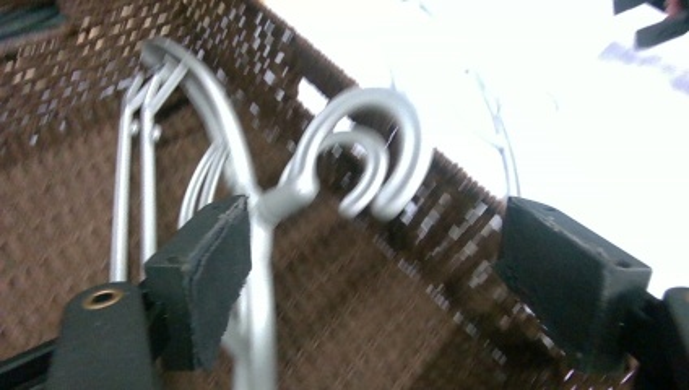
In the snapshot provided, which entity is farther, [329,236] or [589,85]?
[589,85]

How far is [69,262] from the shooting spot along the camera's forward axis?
22.9 cm

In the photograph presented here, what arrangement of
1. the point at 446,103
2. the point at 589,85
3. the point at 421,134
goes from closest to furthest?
the point at 421,134, the point at 446,103, the point at 589,85

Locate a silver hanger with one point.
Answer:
[377, 166]

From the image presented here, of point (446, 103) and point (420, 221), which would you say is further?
point (446, 103)

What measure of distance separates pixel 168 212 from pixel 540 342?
0.838ft

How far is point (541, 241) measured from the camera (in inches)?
3.24

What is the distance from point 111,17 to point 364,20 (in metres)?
0.264

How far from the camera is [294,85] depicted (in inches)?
9.86

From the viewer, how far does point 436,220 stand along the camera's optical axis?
0.685 feet

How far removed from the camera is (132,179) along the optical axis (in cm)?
26.6

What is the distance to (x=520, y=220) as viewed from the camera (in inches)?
3.52

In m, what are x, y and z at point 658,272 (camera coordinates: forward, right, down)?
(0.301, 0.271, 0.066)

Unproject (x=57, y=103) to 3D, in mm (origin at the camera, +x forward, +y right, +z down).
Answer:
(269, -220, -71)

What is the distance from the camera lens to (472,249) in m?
0.199

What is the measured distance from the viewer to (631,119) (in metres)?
0.396

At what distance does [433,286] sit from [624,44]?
0.471m

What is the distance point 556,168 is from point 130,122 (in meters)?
0.386
